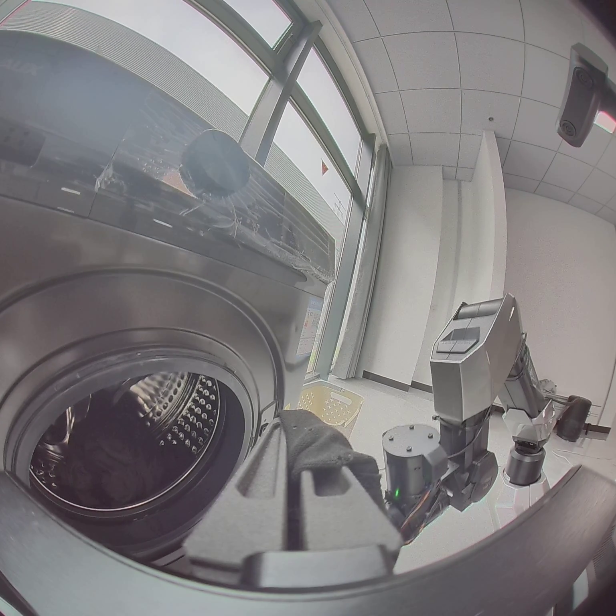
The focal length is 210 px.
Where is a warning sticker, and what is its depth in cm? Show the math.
Pixel: (316, 304)
Opposite edges: (303, 355), (317, 298)
Span in pixels = √((317 - 303)² + (355 - 298)²) = 59 px
Physical span ≈ 10.8 cm
Distance from the camera = focal length × physical span / span in pixels = 210 × 10.8 / 59 = 38.4 cm
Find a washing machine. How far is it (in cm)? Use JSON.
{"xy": [116, 287], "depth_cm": 12.4}
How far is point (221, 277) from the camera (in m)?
0.196
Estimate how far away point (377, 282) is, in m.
2.271
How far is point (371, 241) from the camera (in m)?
2.137
